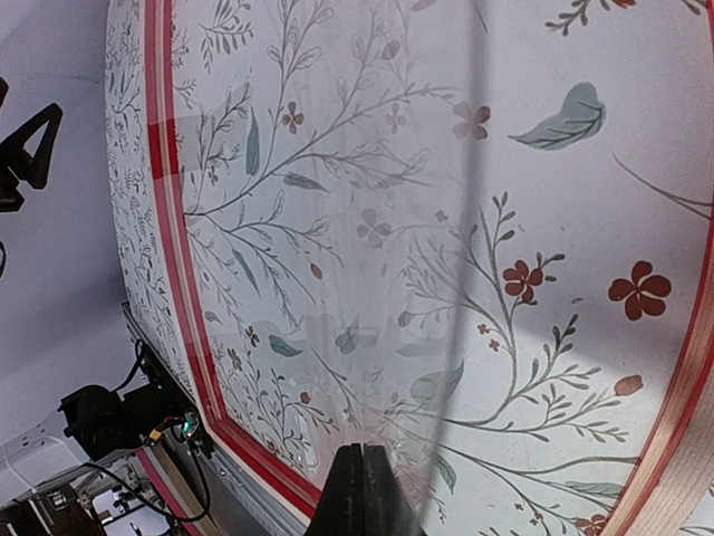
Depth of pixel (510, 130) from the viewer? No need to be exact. 10 cm
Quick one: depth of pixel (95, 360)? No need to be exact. 55 cm
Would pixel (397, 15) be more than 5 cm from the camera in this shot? yes
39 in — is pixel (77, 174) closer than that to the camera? yes
